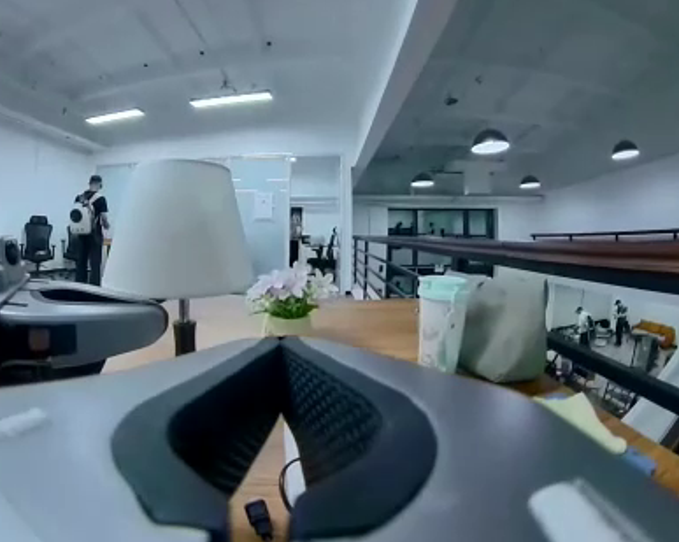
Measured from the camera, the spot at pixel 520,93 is 339.8 centimeters away.
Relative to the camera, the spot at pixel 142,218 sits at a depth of 24.2 centimeters.
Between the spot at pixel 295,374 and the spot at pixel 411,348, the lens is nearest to the spot at pixel 295,374.
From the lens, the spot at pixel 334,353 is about 10.5 centimeters away.
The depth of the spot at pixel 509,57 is 255.3 centimeters.
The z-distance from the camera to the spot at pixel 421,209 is 597.3 centimeters.
